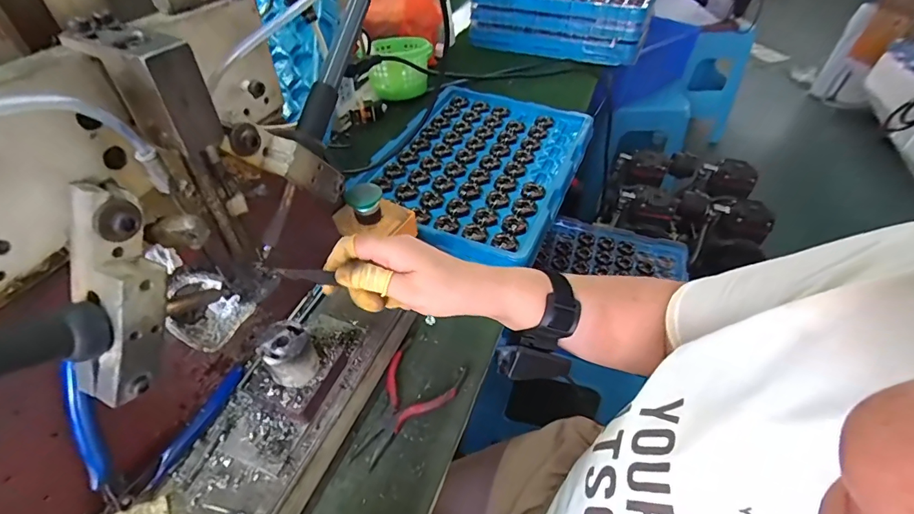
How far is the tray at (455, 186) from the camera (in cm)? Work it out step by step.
Opposite edges: (347, 180), (531, 263)
Real size parallel to the image plane ≈ 30.1 cm
Apparent size = √((531 - 347)² + (263 - 180)²) = 202 px
Focal length ≈ 430 px
Depth = focal length · real size / apparent size = 430 · 30.1 / 202 = 64.1 cm
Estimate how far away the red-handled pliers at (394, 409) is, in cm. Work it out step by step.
Opposite edges: (398, 349), (352, 462)
Real size parallel to the image plane ≈ 11.0 cm
Apparent size = √((398 - 352)² + (462 - 349)²) = 122 px
Depth = focal length · real size / apparent size = 430 · 11.0 / 122 = 38.8 cm
